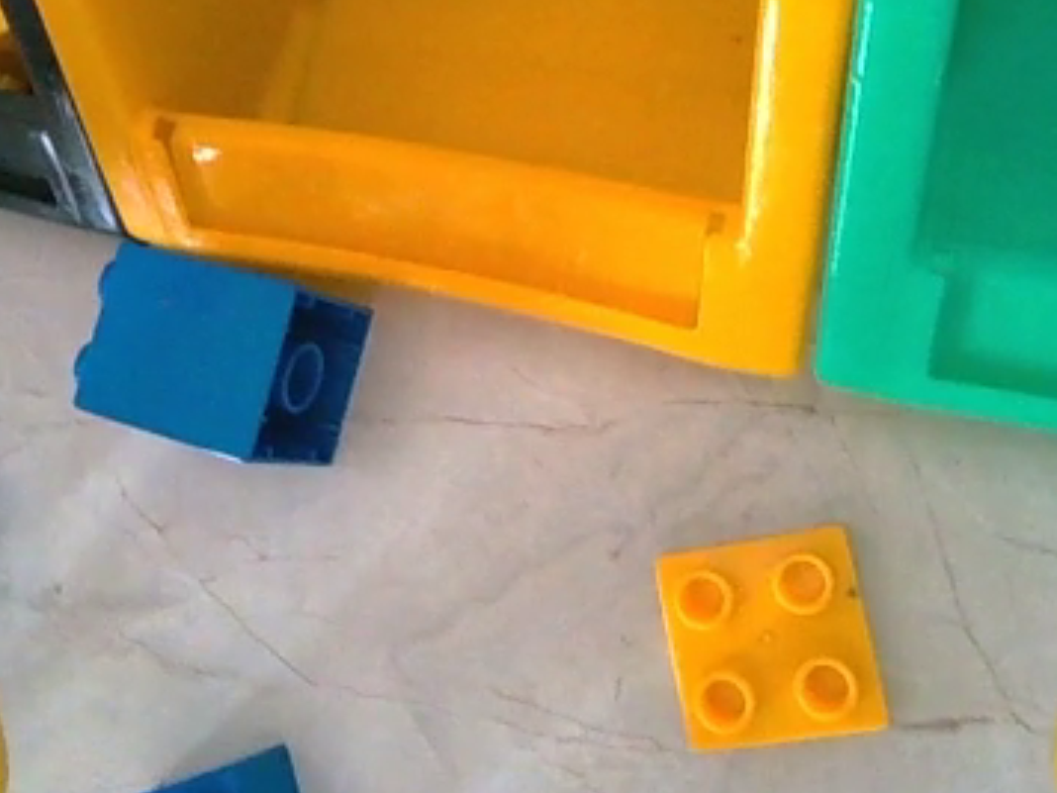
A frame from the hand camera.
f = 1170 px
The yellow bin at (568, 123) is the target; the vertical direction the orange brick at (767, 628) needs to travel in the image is up.
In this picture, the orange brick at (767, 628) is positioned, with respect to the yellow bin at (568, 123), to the right.
